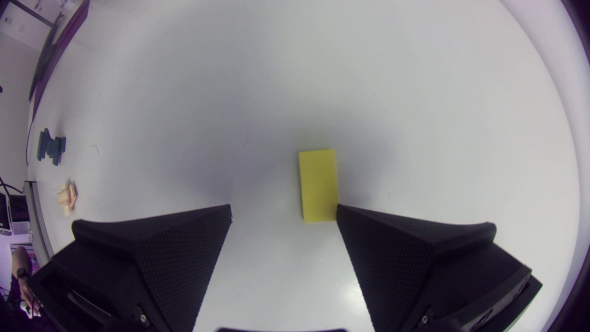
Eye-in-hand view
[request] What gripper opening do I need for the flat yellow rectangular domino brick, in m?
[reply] 0.021 metres
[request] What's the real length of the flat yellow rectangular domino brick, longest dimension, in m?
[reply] 0.042 metres
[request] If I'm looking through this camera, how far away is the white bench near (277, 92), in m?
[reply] 0.130 metres
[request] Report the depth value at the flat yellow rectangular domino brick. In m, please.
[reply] 0.117 metres
